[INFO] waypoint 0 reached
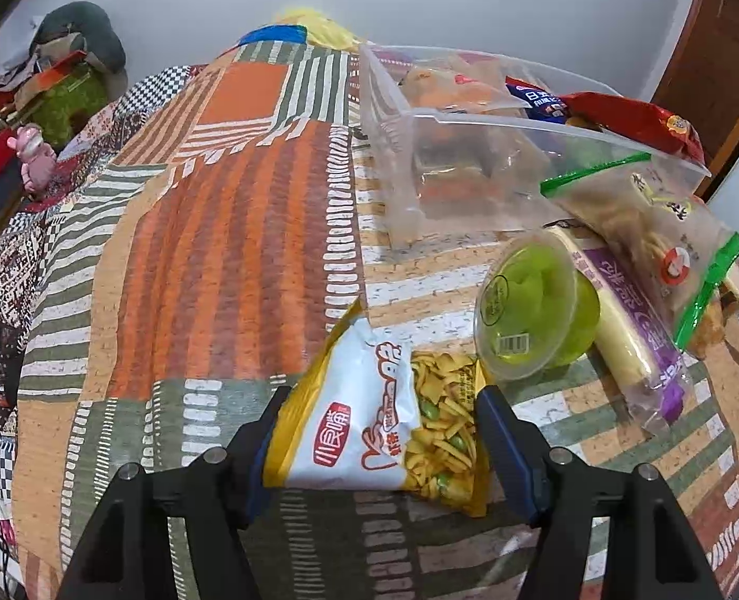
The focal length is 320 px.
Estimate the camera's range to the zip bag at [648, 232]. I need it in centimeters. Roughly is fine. 9 cm
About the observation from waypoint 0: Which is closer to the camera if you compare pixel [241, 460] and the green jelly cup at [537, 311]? Pixel [241, 460]
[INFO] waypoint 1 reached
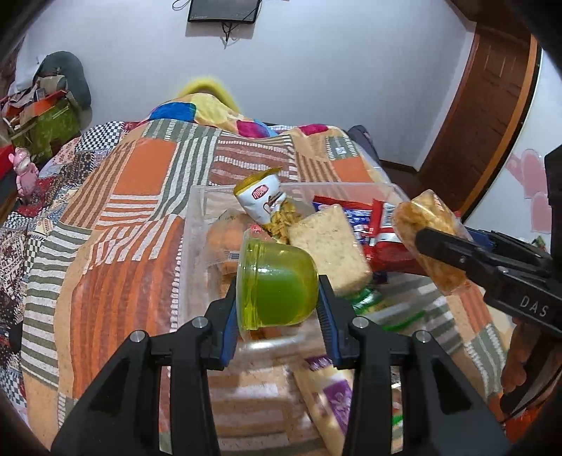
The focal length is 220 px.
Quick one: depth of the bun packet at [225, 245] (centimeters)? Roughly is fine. 16 cm
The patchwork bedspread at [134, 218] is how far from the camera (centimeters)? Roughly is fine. 31 cm
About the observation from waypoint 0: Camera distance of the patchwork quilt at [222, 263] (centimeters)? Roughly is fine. 16 cm
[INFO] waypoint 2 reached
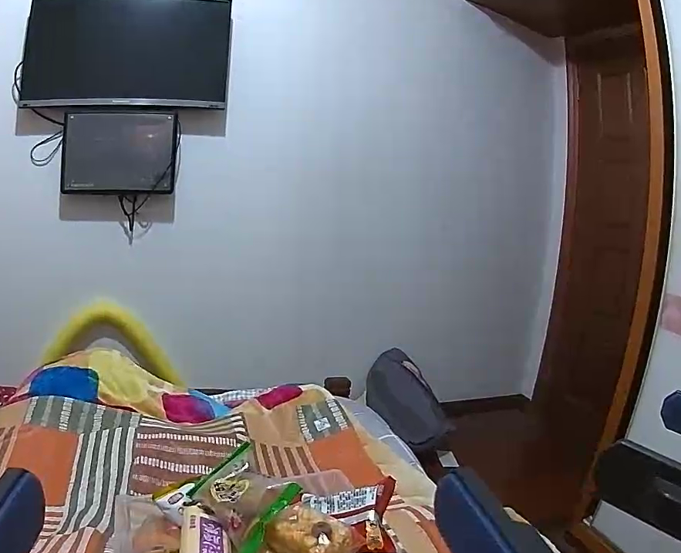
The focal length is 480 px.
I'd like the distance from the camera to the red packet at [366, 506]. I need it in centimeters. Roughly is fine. 40 cm
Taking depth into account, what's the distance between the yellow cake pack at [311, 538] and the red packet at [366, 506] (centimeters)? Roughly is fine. 7 cm
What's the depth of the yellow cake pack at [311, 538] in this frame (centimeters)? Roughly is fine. 34 cm
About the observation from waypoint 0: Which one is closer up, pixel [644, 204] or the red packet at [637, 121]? Pixel [644, 204]
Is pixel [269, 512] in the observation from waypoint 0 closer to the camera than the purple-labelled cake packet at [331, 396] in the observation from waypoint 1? Yes
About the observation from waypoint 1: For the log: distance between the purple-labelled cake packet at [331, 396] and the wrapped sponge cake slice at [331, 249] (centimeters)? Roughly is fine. 12 cm
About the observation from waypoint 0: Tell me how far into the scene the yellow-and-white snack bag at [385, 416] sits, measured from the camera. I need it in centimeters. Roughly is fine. 9 cm
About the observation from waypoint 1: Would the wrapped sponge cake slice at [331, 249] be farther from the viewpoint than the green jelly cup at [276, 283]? Yes
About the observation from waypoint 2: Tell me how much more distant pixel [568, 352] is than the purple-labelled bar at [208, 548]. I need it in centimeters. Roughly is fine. 183 cm
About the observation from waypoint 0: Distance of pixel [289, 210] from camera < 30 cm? Yes
